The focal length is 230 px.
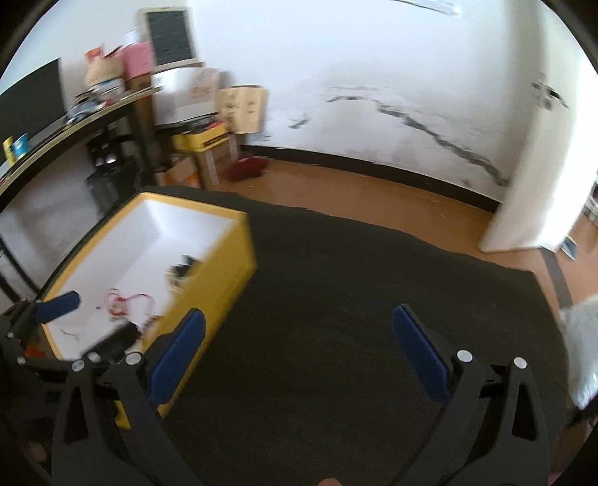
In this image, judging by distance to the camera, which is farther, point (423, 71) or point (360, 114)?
point (360, 114)

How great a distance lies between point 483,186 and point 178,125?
1949 millimetres

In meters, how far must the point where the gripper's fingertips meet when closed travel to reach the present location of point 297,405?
0.18

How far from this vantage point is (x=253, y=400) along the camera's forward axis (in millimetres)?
223

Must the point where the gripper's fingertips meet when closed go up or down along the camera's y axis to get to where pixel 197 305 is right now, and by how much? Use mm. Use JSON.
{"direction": "down", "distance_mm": 33}

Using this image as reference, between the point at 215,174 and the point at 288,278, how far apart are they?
4.107 ft

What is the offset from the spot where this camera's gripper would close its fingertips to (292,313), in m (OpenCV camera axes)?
(-0.012, 0.059, 0.182)

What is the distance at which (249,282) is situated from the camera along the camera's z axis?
350 mm

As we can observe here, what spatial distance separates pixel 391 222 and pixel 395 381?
3.409 feet

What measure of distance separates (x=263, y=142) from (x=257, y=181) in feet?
1.30

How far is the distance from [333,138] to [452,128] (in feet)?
2.65

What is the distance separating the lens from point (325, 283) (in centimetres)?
34.8

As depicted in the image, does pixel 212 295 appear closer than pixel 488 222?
Yes

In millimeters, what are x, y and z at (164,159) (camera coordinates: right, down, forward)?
(-907, -572, 1259)

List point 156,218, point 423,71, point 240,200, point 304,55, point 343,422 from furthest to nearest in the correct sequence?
point 304,55 > point 423,71 > point 240,200 > point 156,218 > point 343,422

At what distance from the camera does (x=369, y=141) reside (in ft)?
4.40

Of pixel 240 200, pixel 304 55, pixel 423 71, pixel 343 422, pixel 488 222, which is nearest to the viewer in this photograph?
pixel 343 422

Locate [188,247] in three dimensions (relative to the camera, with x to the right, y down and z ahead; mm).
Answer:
(-210, 4, 394)

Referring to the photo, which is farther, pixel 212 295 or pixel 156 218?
pixel 156 218

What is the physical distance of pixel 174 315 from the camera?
0.20 meters

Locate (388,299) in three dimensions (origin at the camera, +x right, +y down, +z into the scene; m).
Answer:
(0.134, 0.082, 0.323)

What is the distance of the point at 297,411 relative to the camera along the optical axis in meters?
0.22

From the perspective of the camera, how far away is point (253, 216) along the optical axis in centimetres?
46.8

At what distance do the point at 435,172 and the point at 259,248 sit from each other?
1.41 meters

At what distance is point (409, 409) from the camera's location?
8.05 inches

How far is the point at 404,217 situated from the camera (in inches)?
46.85

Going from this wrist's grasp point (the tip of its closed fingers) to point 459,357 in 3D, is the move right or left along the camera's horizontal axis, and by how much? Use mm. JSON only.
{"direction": "right", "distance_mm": 56}
